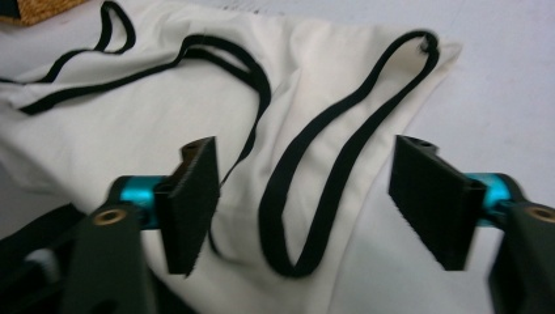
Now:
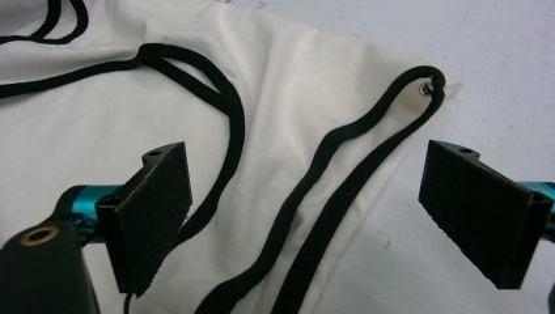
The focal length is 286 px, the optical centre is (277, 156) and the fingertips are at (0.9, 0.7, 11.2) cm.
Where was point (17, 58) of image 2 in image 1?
[89, 65]
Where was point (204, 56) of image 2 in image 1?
[237, 44]
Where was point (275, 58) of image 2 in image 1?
[295, 45]
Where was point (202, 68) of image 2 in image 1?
[234, 52]
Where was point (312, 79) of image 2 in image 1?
[326, 60]
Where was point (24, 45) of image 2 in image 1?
[92, 54]
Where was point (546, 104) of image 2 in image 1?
[543, 61]
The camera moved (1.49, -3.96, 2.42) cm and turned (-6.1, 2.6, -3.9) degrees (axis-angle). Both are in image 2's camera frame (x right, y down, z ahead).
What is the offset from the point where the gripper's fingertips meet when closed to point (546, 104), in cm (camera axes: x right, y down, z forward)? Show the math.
In image 1: (543, 61)
Lens distortion: small
Without the rotation = (543, 61) rotated by (6.1, -2.6, 3.9) degrees = (536, 49)
Disparity in y = 49 - 104 = -55 px
Pixels from centre = 49 - 156 = -107 px
Depth = (focal length · move down - pixels from centre · move ahead) / disparity = (286 · (-3.96) - (-107) · 2.42) / (-55) = (-1132.56 - (-258.94)) / (-55) = -873.62 / (-55) = 15.9 cm
Right of the camera = (x - centre x) · depth / focal length = (546 - 277) · 15.9 / 286 = 15.0 cm
Down from the camera = (y - centre y) · depth / focal length = (104 - 156) · 15.9 / 286 = -2.9 cm
From the fingertips = (right, down, depth) - fingertips = (15.0, -2.9, 15.9) - (0.9, 0.7, 11.2) = (14.1, -3.6, 4.7) cm
Between the fingers? no
